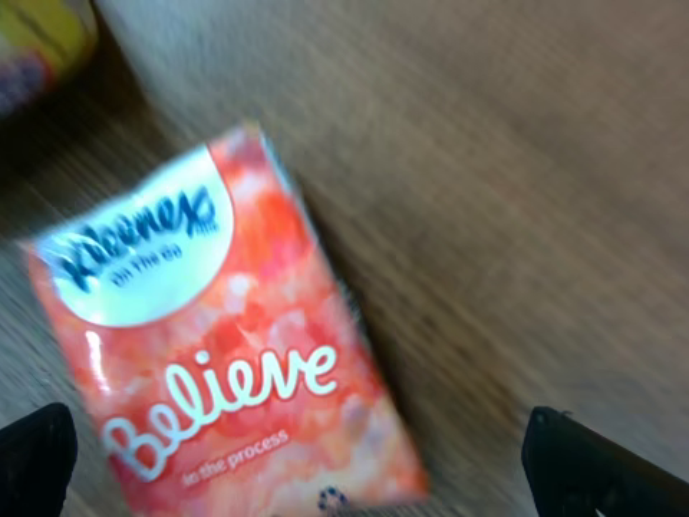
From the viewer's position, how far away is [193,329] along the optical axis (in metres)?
0.077

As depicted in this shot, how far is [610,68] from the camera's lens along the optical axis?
0.112 m

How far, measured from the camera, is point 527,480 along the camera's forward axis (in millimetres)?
107

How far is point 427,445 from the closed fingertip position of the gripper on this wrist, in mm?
32

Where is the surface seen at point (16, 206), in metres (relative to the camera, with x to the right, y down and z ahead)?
(-0.084, -0.013, 0.111)

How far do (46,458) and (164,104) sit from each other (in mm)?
82

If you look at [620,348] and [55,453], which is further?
[620,348]

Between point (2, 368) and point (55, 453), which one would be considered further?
point (2, 368)

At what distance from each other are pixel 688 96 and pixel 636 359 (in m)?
0.060

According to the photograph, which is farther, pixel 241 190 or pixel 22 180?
pixel 22 180

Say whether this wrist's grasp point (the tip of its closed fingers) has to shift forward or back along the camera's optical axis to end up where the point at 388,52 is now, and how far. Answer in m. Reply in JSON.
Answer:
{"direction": "forward", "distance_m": 0.018}

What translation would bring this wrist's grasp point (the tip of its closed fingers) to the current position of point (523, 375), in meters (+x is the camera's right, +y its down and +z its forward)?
(0.049, -0.008, 0.014)

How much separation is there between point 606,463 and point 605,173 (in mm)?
65

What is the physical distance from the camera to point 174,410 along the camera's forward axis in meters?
0.077

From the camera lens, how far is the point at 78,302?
0.078 meters

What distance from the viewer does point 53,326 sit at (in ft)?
0.262

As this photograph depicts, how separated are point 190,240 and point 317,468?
4.4 centimetres

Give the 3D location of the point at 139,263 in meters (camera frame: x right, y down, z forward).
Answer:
(-0.036, 0.001, 0.078)

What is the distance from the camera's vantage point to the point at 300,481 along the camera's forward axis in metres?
0.076

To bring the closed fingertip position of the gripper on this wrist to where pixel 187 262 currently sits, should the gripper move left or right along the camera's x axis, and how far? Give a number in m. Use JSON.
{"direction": "left", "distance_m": 0.018}

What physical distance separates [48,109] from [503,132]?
113 millimetres

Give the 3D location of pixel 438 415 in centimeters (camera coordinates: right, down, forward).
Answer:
(2.1, 3.6, 10.8)

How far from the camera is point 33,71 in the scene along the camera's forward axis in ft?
0.283

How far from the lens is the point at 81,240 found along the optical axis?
0.259 feet

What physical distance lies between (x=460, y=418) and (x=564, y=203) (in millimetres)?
54
